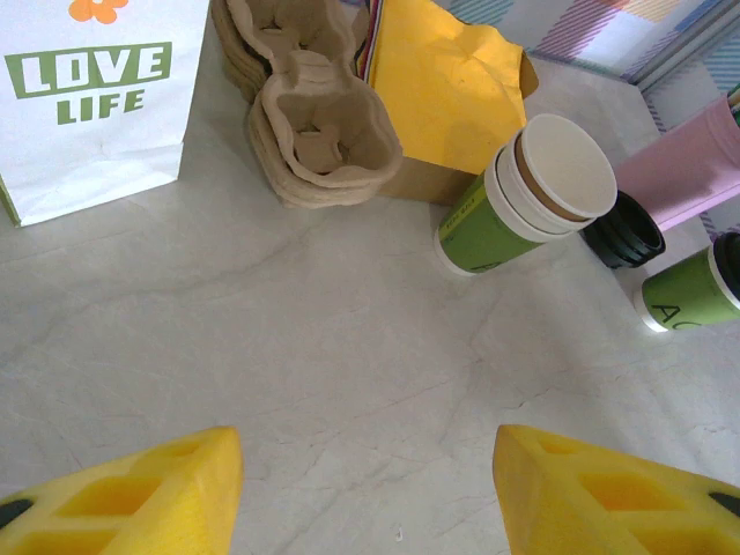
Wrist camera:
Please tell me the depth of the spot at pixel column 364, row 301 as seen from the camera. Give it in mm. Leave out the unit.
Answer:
381
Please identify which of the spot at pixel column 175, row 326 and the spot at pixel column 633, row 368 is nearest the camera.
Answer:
spot at pixel column 175, row 326
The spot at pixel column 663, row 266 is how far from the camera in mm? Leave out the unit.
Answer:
585
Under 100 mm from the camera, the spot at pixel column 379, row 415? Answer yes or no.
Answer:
no
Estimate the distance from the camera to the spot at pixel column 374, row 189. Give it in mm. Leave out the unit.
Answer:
355
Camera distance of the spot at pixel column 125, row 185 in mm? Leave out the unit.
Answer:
319
